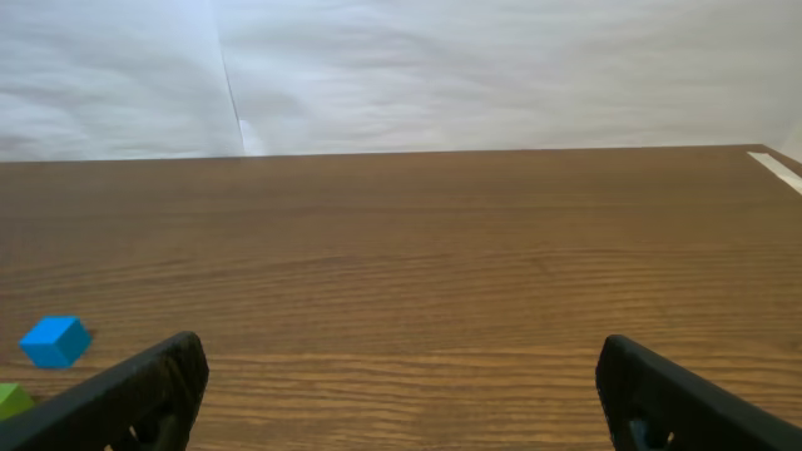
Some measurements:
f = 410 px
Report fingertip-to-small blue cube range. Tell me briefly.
My estimate: 321 mm.

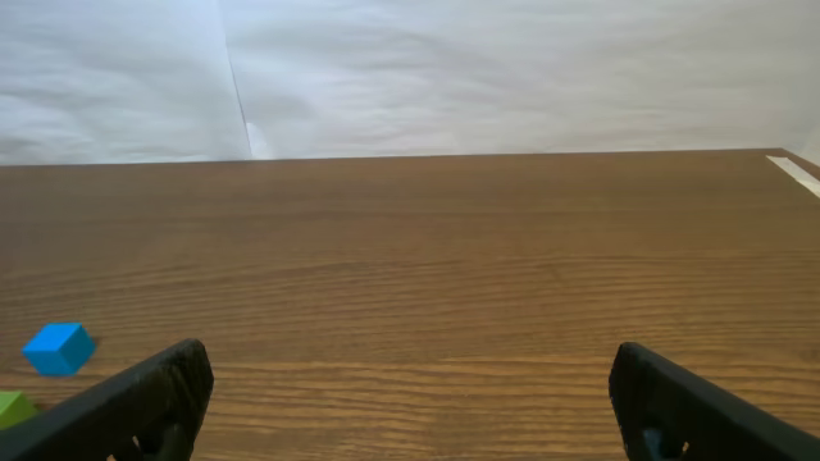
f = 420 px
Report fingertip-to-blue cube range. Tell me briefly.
My estimate: 321 mm.

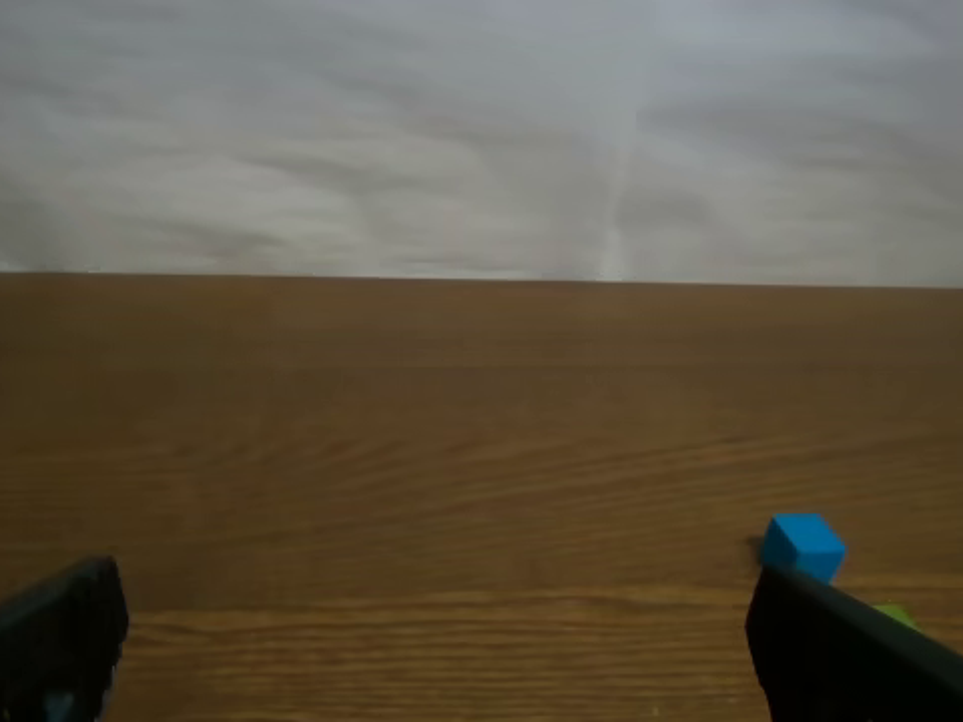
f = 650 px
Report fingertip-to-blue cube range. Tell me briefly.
My estimate: 296 mm.

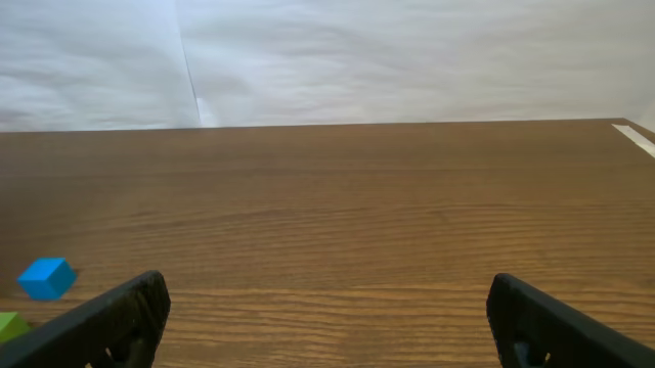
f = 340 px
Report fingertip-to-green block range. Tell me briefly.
My estimate: 302 mm.

